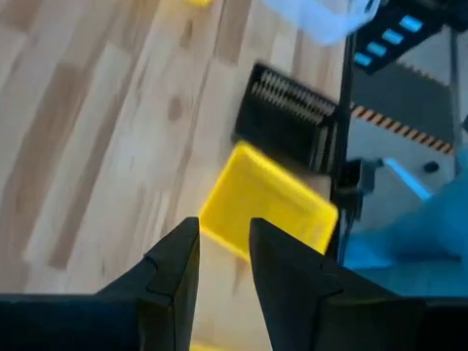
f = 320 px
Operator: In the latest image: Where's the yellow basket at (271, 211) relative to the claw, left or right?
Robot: right
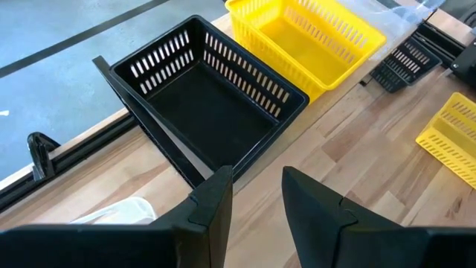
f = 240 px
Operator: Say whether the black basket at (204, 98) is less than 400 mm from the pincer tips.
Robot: yes
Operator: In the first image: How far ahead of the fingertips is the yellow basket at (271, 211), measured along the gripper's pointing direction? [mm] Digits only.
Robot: 291
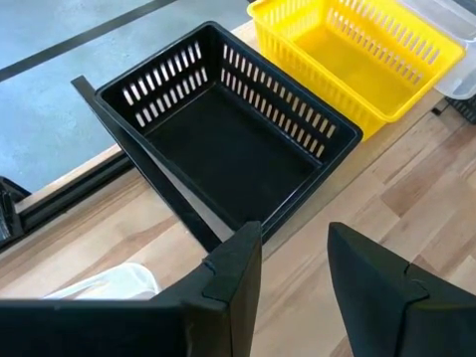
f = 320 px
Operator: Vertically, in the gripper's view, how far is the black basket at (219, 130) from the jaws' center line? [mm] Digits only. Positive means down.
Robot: -2
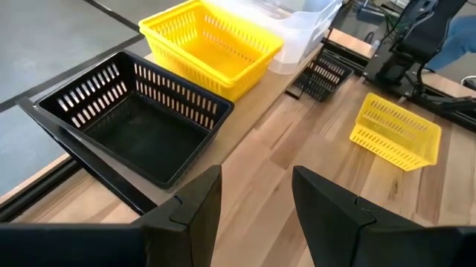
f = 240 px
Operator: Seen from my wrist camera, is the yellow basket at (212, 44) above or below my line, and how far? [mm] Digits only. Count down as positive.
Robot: -61
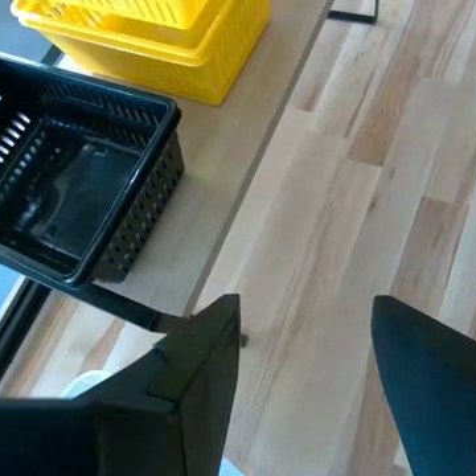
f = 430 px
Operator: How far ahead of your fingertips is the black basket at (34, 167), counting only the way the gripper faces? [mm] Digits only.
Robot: 221
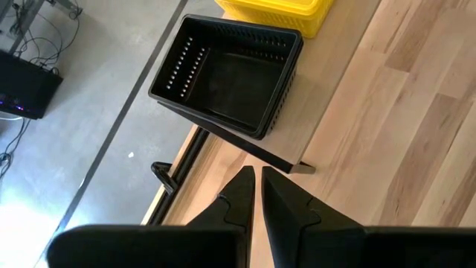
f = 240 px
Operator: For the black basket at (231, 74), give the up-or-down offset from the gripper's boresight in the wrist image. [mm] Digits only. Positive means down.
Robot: -21
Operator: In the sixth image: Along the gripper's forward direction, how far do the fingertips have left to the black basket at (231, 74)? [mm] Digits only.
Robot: 247
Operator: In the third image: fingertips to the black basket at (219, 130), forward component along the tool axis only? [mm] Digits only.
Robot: 183
